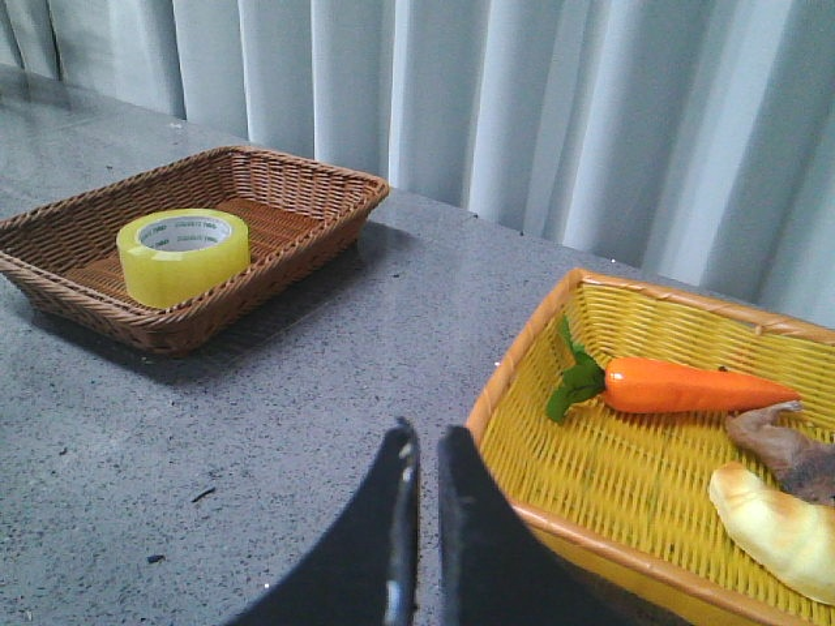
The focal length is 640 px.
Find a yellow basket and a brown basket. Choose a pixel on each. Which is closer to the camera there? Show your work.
Yellow basket: at (607, 485), depth ≈ 41.9 cm
Brown basket: at (303, 208), depth ≈ 74.5 cm
Comparison: 41.9 < 74.5
Answer: yellow basket
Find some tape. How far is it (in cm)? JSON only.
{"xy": [178, 253], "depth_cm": 53.8}
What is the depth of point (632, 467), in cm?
43.4
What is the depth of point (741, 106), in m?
0.609
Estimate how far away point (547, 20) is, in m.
0.700
